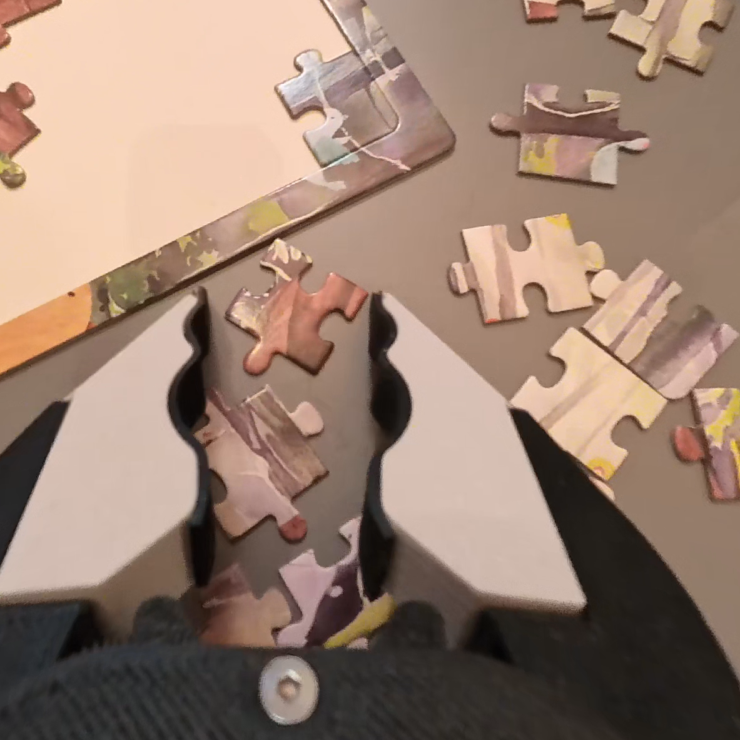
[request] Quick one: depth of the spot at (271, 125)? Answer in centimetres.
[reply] 16.2cm
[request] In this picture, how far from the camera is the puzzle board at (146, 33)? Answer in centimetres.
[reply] 16.1cm
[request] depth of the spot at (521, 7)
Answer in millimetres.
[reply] 183mm
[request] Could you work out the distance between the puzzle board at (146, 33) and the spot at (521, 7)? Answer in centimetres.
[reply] 13.3cm
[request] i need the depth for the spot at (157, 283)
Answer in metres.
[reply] 0.147m
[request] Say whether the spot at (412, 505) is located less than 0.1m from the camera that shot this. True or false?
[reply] true
